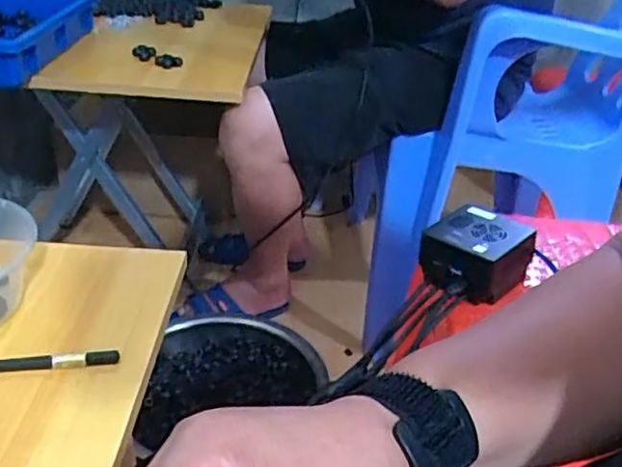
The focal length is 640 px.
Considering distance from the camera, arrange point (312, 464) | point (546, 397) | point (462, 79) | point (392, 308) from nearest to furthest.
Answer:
1. point (312, 464)
2. point (546, 397)
3. point (462, 79)
4. point (392, 308)

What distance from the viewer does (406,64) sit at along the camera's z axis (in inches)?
35.71

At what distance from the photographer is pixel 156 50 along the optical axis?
918 millimetres

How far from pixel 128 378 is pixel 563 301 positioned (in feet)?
0.864

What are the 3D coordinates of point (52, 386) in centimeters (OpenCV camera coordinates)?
(-15.7, 9.3, 39.2)

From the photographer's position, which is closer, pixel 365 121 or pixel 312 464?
pixel 312 464

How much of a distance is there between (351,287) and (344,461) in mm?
1044

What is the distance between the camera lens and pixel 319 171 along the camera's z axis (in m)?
0.997

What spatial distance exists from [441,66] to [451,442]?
77.4 centimetres

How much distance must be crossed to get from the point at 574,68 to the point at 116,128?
2.817 feet

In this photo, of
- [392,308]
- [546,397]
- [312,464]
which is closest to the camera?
[312,464]

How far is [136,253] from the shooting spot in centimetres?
51.9

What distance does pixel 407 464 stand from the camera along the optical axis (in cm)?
23.1

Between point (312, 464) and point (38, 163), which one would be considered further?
point (38, 163)

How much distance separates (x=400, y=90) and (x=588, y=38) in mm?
263

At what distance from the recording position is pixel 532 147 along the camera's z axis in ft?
3.352

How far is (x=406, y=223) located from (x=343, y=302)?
0.244 metres

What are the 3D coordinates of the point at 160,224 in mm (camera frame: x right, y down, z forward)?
(-332, -20, 1420)

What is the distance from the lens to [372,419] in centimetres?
23.3

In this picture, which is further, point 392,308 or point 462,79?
point 392,308

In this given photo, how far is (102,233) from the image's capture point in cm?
138.9

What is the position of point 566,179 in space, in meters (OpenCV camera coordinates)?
(0.426, -0.089, 1.075)

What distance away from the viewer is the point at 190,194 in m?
1.325
